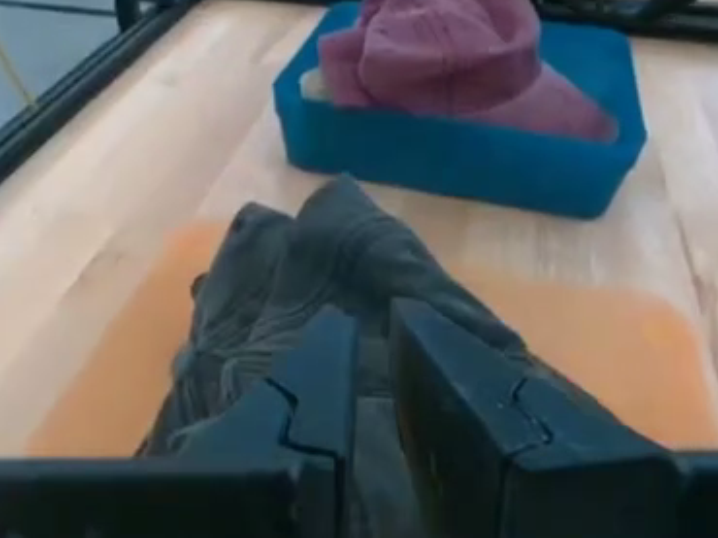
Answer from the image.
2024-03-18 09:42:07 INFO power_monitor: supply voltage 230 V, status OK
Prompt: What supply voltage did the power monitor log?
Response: 230 V

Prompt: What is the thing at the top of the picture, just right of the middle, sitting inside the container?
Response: It is a dusty pink cap with a curved brim.

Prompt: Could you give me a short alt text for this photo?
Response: Robot gripper over dark fabric near a blue bin

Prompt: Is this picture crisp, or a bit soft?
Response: A bit soft and blurry

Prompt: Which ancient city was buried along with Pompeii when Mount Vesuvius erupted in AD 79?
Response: Herculaneum was also buried by that eruption.

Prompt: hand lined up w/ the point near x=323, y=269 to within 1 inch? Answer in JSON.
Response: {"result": false}

